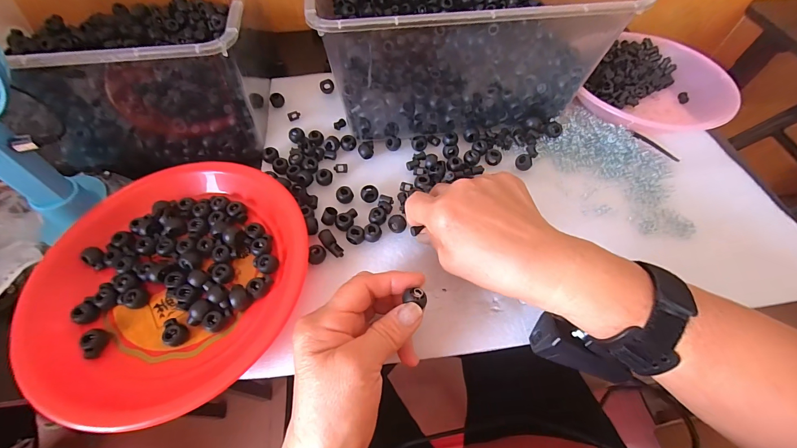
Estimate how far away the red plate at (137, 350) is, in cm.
28.9
